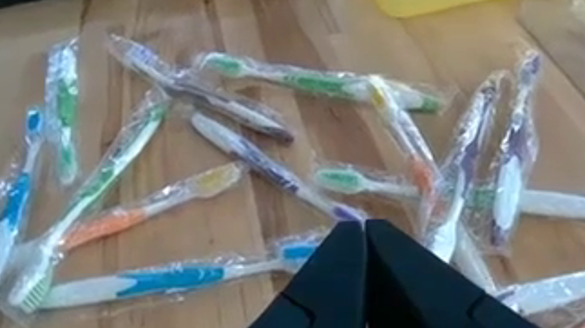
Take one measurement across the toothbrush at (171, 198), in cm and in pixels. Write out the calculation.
Physical size ≈ 11.9 cm
Endpoints: (63, 242), (245, 169)
Size in the image = √((245 − 63)² + (242 − 169)²) = 196 px
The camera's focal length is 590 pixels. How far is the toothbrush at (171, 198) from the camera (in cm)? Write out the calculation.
Distance = focal length × physical size ÷ size in the image = 590 × 11.9 ÷ 196 = 35.8 cm
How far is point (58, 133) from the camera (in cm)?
42.9
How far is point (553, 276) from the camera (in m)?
0.308
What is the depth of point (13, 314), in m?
0.314
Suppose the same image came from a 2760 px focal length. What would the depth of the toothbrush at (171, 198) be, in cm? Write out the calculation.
Distance = focal length × physical size ÷ size in the image = 2760 × 11.9 ÷ 196 = 167.6 cm
